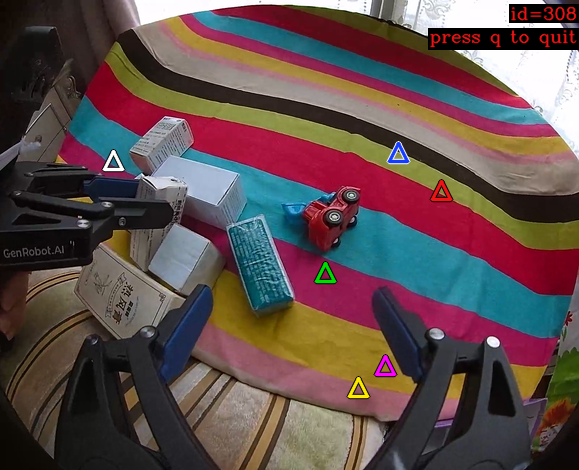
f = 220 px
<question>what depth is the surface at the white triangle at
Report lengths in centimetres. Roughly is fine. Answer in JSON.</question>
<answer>{"answer_cm": 24}</answer>
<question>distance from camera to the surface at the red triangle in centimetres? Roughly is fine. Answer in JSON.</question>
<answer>{"answer_cm": 23}</answer>
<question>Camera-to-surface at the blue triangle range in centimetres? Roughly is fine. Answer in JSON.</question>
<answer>{"answer_cm": 25}</answer>
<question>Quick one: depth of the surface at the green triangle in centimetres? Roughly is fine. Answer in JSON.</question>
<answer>{"answer_cm": 18}</answer>
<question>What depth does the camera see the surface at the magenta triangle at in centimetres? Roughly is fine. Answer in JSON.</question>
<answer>{"answer_cm": 14}</answer>
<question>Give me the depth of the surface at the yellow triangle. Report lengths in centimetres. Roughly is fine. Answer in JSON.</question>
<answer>{"answer_cm": 13}</answer>
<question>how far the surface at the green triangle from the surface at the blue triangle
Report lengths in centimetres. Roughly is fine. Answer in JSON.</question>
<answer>{"answer_cm": 19}</answer>
